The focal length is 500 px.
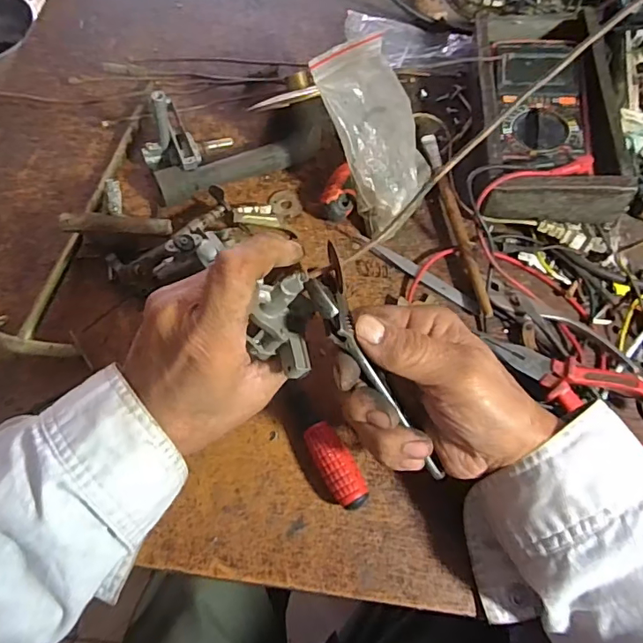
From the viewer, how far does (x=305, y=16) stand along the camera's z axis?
535mm

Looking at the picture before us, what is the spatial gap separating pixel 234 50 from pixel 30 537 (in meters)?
0.461

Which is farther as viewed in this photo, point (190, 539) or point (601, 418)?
point (190, 539)

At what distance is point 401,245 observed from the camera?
1.375ft

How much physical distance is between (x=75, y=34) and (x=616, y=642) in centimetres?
63.3

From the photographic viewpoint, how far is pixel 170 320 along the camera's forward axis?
245mm

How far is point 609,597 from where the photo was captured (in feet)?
0.883

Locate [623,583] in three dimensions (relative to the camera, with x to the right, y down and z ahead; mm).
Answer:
(158, 137, 267)

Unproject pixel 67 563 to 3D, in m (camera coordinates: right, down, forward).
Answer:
(-0.129, 0.122, 0.249)

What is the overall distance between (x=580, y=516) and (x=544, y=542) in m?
0.025

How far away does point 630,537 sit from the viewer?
25.9cm

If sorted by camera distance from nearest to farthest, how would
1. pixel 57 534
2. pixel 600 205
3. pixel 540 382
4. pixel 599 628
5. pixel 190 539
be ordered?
pixel 57 534 < pixel 599 628 < pixel 190 539 < pixel 540 382 < pixel 600 205

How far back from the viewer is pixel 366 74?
37.7cm

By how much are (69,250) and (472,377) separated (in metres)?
0.303

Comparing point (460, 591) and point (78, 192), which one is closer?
point (460, 591)

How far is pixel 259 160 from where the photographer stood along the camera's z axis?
0.420 metres

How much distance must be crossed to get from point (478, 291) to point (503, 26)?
0.292 metres

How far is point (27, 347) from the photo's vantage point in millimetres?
331

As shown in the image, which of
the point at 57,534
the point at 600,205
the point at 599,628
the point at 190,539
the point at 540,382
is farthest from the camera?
the point at 600,205

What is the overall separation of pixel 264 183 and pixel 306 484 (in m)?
0.253

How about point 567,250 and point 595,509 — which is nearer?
point 595,509

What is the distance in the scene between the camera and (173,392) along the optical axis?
25.4 cm

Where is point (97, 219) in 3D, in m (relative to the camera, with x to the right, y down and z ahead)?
(-0.160, -0.073, 0.353)
